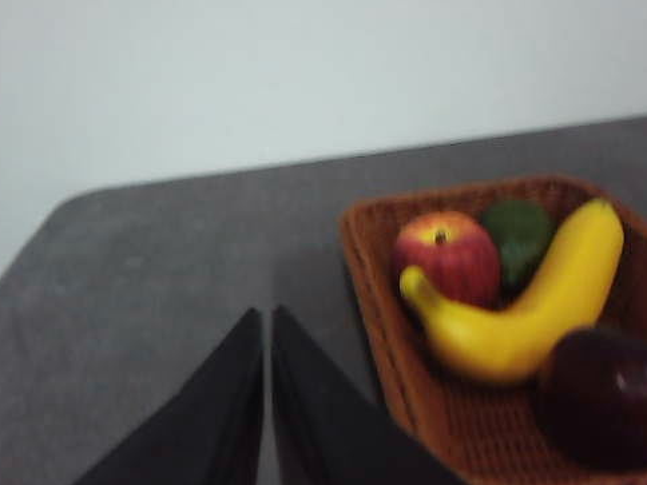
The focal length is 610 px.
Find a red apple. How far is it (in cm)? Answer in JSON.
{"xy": [447, 258], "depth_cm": 37.4}
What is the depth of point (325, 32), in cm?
70.3
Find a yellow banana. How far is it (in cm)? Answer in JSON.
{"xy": [532, 293], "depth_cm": 36.5}
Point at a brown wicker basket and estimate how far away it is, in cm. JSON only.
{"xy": [472, 420], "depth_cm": 33.1}
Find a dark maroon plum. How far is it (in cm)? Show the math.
Location: (610, 394)
Edges: (580, 461), (641, 339)
Size in the image = √((641 - 580)² + (461 - 339)²) = 136 px
True size ≈ 6.5 cm
Distance = focal length × true size / size in the image = 610 × 6.5 / 136 = 29.2 cm
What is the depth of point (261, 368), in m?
0.107
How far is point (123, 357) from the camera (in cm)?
44.2
